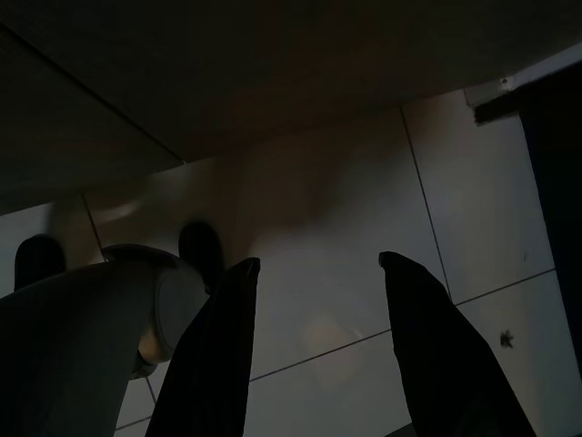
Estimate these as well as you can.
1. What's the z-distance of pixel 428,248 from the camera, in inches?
25.5
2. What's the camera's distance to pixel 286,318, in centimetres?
61.3
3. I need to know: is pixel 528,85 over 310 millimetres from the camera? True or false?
true
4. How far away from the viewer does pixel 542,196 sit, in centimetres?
67.6
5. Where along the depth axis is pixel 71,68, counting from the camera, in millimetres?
177
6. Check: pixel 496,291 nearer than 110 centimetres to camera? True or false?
true
